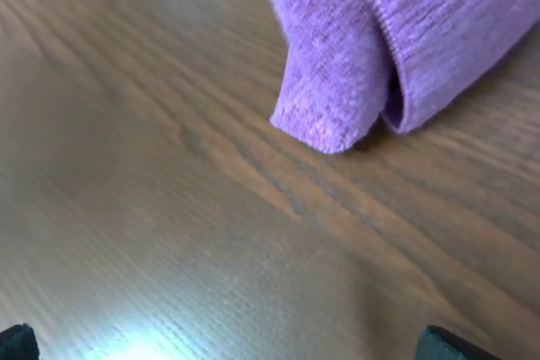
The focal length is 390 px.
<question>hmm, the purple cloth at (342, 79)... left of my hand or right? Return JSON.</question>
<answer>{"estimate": "right"}</answer>
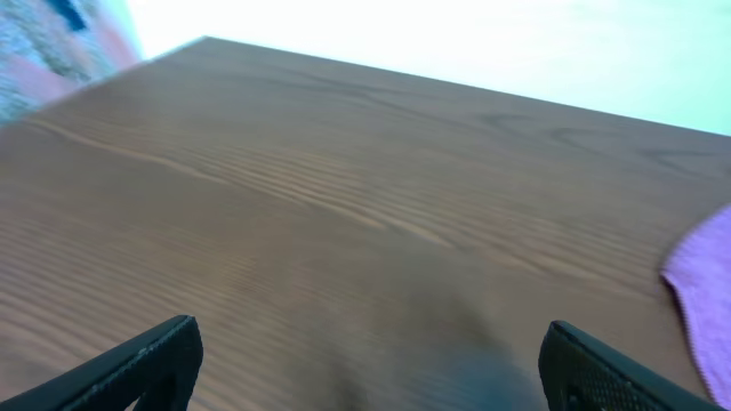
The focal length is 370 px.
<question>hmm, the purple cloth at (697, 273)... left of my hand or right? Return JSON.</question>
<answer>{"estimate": "right"}</answer>
